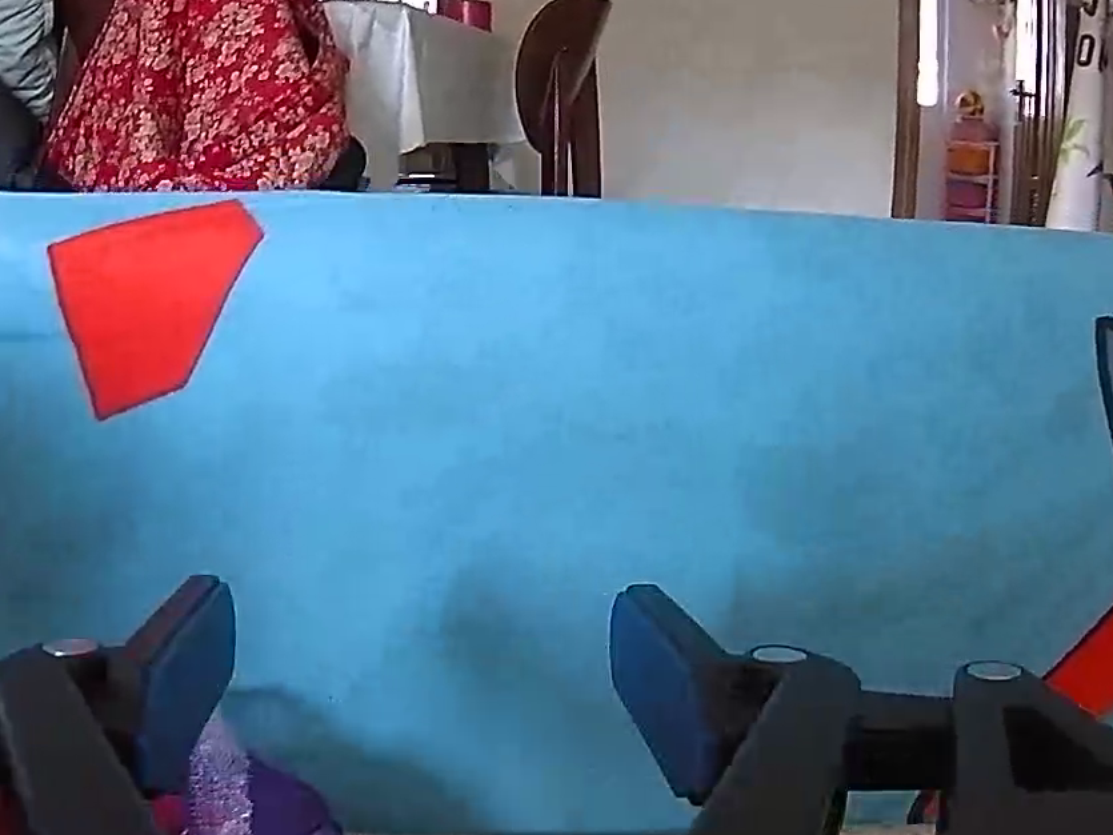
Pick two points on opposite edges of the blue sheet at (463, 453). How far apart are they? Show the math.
Real size: about 16.7 cm
Opposite edges: (458, 830), (467, 197)
Apparent size = sqrt((467 - 458)^2 + (830 - 197)^2) = 633 px
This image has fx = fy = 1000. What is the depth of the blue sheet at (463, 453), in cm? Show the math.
Distance from the camera = focal length * real size / apparent size = 1000 * 16.7 / 633 = 26.4 cm
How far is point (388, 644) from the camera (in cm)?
24.2
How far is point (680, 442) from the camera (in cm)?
23.8
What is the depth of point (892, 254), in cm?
24.4
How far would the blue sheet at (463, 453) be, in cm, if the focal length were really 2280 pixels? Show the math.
Distance from the camera = focal length * real size / apparent size = 2280 * 16.7 / 633 = 60.2 cm
